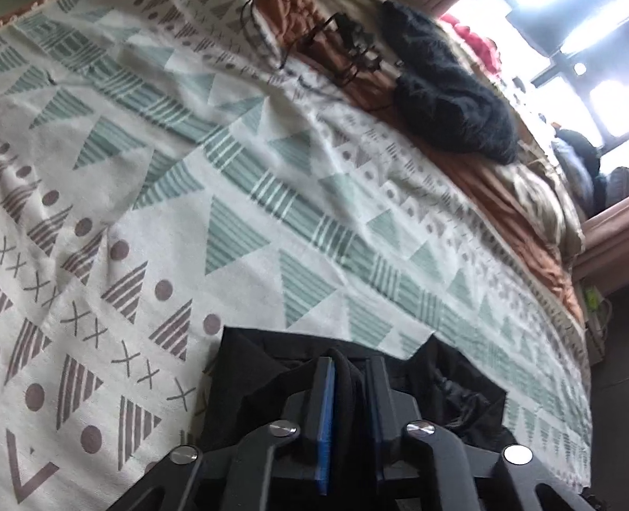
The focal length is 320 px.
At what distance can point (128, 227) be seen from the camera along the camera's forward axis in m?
0.213

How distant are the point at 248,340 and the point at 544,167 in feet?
4.176

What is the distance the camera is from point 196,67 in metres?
0.349

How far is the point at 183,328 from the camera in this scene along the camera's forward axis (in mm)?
210

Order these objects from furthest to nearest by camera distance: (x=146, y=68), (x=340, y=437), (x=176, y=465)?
(x=146, y=68)
(x=340, y=437)
(x=176, y=465)

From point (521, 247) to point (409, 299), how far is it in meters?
0.543

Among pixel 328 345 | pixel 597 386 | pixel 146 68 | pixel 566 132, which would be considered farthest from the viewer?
pixel 566 132

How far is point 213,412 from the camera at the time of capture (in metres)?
0.180

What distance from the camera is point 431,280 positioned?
0.417 m

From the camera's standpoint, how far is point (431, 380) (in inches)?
11.39

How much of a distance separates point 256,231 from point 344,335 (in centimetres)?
12.5

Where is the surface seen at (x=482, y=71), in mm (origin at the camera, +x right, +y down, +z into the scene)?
(690, -814, 1071)

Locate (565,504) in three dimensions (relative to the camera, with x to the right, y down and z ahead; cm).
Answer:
(5.2, 5.2, 3.5)

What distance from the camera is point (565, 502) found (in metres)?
0.036

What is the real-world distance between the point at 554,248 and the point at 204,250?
106.6 cm

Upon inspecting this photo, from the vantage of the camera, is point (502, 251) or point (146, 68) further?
point (502, 251)

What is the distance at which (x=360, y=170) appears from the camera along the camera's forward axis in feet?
1.472

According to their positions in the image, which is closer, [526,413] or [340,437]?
[340,437]

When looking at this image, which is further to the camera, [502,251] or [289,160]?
[502,251]

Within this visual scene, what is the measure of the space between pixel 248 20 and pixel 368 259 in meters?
0.425

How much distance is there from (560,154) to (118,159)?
187.2 centimetres

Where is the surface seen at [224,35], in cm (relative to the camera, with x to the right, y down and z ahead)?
(-14.9, -34.7, 40.3)

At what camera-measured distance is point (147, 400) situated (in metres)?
0.167
